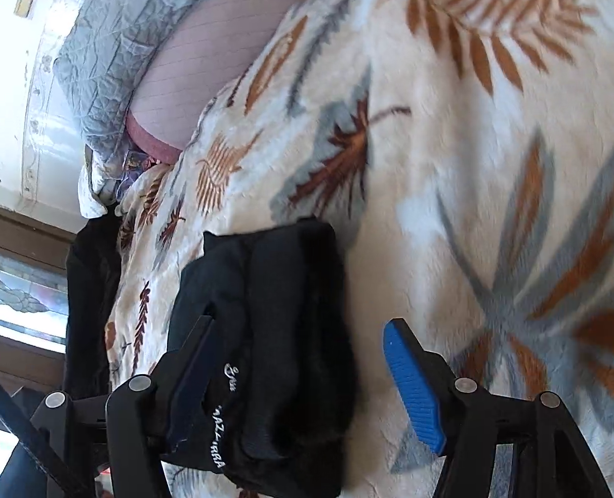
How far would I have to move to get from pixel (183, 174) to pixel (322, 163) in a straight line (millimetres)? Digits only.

390

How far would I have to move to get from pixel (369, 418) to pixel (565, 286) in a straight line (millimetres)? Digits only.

109

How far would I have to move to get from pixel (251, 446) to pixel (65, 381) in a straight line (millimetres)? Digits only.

789

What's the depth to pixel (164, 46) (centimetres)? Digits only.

49.4

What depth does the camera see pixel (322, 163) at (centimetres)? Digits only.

23.5

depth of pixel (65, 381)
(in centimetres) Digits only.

57.7

